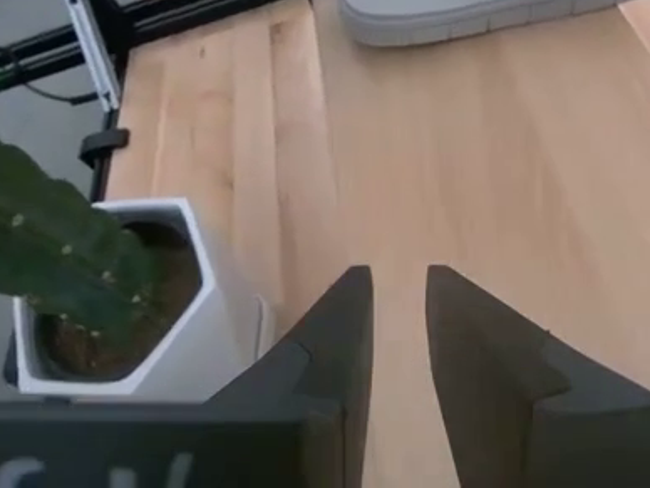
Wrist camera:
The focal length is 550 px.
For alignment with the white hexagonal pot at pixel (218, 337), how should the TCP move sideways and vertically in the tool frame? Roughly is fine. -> 10 centimeters left / 15 centimeters down.
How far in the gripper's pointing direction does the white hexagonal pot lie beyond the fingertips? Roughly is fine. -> 19 centimeters.
